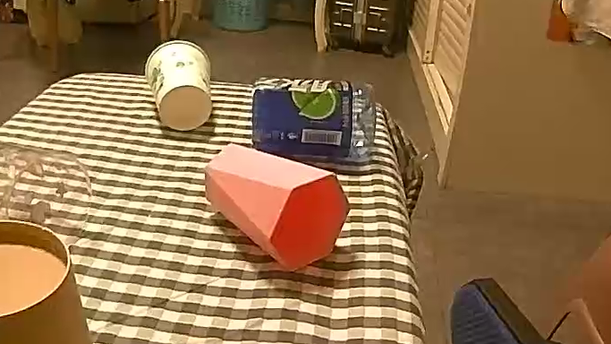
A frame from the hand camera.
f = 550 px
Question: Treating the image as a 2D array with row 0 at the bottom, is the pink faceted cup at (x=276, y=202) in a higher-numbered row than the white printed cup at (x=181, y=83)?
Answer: no

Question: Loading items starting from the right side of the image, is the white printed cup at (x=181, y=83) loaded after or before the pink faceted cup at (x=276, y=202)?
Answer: after

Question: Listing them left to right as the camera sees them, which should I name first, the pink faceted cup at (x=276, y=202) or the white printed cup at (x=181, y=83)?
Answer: the white printed cup

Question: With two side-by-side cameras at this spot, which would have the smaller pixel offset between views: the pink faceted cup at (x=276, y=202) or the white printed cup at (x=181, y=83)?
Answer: the white printed cup

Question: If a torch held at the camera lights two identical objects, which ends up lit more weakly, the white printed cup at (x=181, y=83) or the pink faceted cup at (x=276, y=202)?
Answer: the white printed cup

